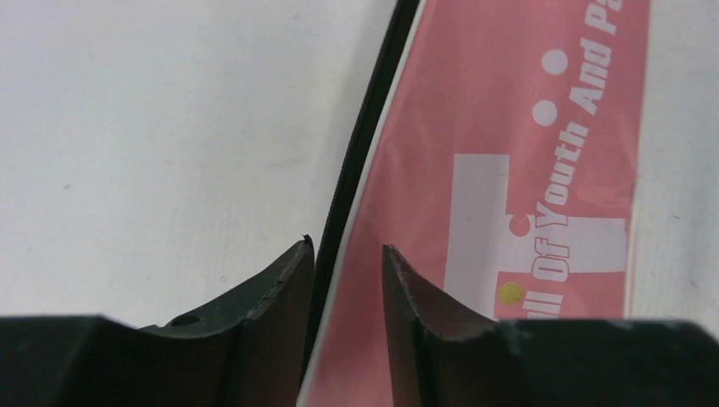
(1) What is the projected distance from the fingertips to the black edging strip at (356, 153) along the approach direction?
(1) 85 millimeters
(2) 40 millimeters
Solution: (1) 85 millimeters
